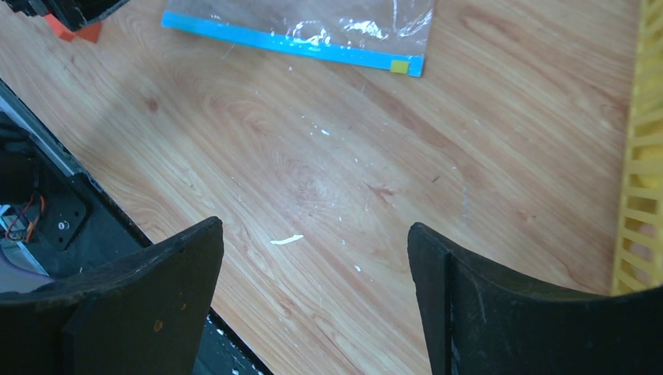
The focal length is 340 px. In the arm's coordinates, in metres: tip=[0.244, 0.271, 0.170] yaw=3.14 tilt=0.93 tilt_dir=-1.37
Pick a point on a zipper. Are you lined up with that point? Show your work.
Zipper: at (289, 41)
Where the gripper would land, going straight down: (368, 210)
Error right in the picture: about -0.072 m
Error up in the picture: about 0.159 m
Picture right, in the arm's axes = (cos(yaw), sin(yaw)) = (cos(3.14), sin(3.14)) = (-1.000, 0.002)
Picture up, in the arm's axes = (-sin(yaw), cos(yaw)) = (-0.002, -1.000)
Move = error right * picture right + error up * picture up = -0.072 * (-1.000, 0.002) + 0.159 * (-0.002, -1.000) = (0.072, -0.159) m
New position = tip + move = (0.244, 0.271) + (0.072, -0.159) = (0.316, 0.112) m
Length of the move = sqrt(0.072^2 + (-0.159)^2) = 0.175 m
Lined up (within 0.02 m)? 0.175 >= 0.02, so no
